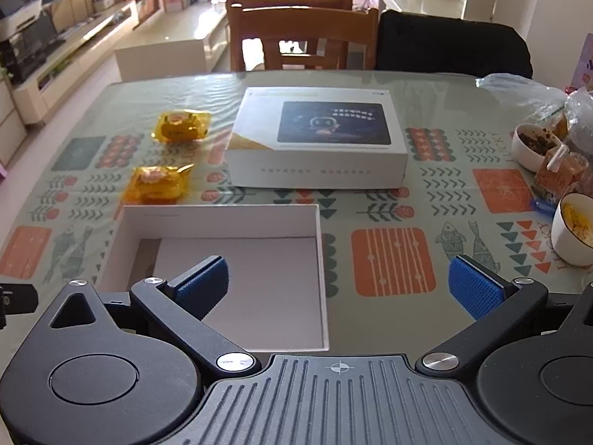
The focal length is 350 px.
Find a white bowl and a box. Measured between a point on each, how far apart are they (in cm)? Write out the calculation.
White bowl: at (574, 251), depth ≈ 39.1 cm
Box: at (314, 138), depth ≈ 47.5 cm
Difference in the image plane ≈ 39.0 cm
Depth difference = 47.5 - 39.1 = 8.4 cm
Total distance = √(difference in the image plane² + depth difference²) = √(39.0² + 8.4²) = 39.9 cm
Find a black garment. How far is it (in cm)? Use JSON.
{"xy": [411, 43], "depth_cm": 84.8}
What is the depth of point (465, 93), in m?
0.76
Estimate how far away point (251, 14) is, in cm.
82.9
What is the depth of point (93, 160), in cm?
52.0
